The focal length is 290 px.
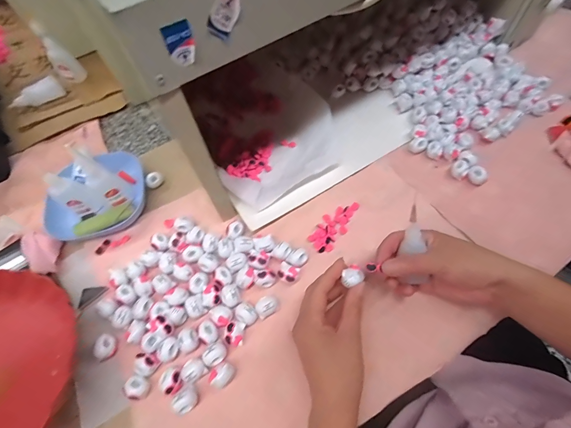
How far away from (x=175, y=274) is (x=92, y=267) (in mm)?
123

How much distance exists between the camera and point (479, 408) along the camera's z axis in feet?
1.003

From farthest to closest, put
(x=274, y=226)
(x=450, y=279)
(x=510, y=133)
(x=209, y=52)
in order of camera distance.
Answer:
1. (x=510, y=133)
2. (x=274, y=226)
3. (x=450, y=279)
4. (x=209, y=52)

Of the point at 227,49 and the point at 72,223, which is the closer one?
the point at 227,49

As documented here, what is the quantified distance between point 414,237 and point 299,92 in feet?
0.946

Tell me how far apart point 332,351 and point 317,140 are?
0.292 m

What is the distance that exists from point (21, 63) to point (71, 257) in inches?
20.93

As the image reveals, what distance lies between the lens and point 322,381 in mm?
272

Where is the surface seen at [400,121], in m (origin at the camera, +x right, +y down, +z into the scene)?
(0.186, -0.149, 0.469)

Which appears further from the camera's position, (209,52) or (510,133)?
(510,133)

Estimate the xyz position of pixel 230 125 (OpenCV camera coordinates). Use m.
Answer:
(-0.090, -0.146, 0.478)

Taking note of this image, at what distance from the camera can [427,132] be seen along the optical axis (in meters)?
0.436

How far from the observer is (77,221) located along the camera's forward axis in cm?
41.5

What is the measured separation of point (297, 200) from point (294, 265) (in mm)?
98

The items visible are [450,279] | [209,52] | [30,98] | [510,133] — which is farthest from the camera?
[30,98]

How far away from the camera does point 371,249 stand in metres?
0.380

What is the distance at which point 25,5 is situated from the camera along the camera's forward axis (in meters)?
0.520

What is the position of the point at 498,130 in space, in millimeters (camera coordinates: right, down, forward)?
(316, -124, 432)

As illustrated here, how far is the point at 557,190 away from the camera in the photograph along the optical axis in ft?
1.317

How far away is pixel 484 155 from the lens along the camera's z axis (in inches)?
17.26

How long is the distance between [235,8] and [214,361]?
0.326 meters

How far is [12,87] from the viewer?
598 mm

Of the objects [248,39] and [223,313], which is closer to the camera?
[248,39]
